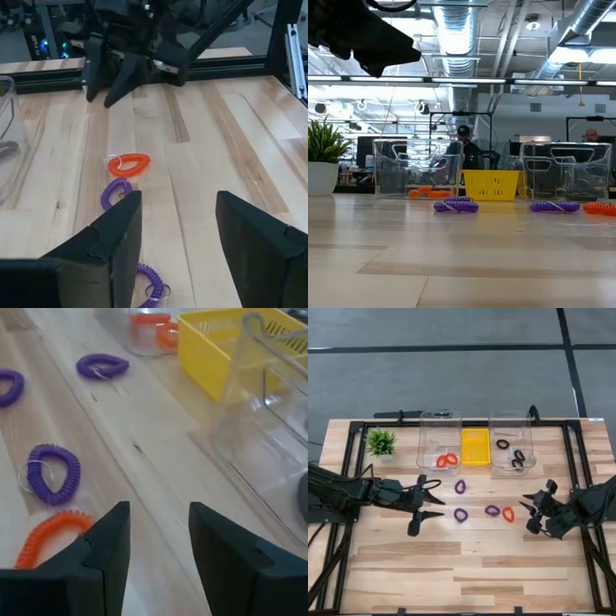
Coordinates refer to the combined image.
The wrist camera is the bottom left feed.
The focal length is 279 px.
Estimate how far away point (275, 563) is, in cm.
6.0
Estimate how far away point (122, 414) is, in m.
0.266
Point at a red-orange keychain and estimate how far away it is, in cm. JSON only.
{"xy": [46, 536], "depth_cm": 17.9}
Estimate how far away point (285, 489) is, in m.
0.231
